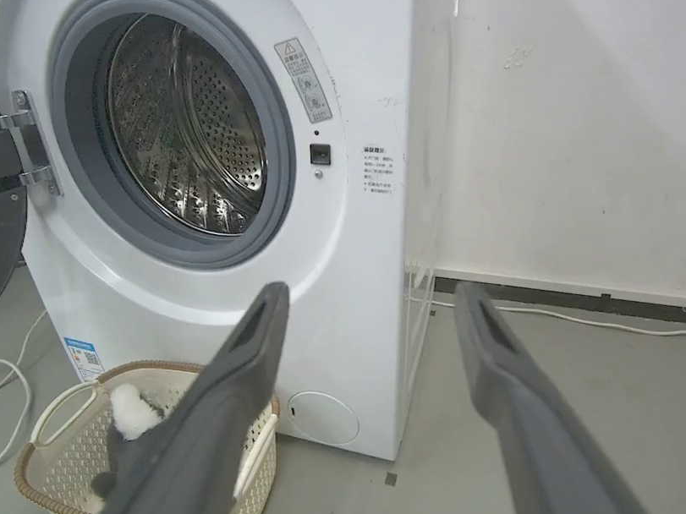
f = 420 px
Looking at this photo, is point <228, 42> farther from the camera than point <123, 136>?
Options: Yes | No
Answer:
No
Looking at this photo, is point <111, 127> farther from the camera than point <397, 256>?
Options: Yes | No
Answer:
Yes
Looking at this photo, is point <469, 220> farther from the camera than point <78, 458>?
Options: No | Yes
Answer:
Yes
Could you estimate how far point <110, 107> is from the camera?
Options: 170 cm | 101 cm | 60 cm
Answer:
60 cm
